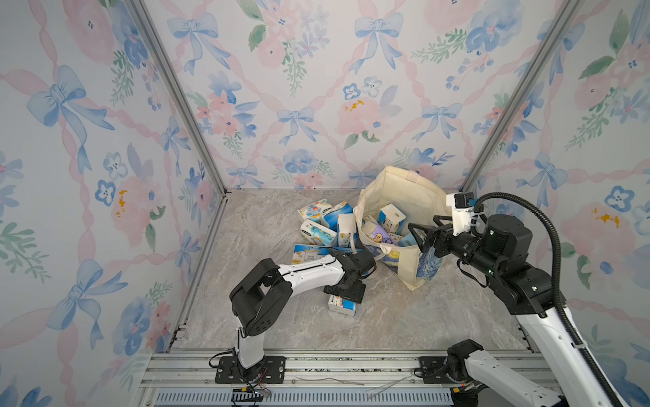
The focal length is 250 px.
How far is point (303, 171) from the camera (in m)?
1.192
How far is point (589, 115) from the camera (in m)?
0.668
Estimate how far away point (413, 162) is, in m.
1.154
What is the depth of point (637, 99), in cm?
55.9
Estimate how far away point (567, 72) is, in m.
0.746
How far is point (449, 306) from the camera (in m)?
0.885
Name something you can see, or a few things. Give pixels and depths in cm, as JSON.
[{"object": "purple tissue pack", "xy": [381, 235], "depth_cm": 81.9}, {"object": "blue white tissue pack", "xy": [389, 216], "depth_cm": 97.7}]
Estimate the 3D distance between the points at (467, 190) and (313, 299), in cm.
91.1
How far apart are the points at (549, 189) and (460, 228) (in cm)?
48.3
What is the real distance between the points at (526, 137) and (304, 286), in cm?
93.6
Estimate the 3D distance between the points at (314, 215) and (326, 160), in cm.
26.8
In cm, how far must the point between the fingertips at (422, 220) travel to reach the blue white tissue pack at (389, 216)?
33.1
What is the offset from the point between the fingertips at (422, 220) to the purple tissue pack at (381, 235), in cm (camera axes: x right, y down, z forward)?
-6.9, 5.0, 17.3
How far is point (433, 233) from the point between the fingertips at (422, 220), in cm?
10.7
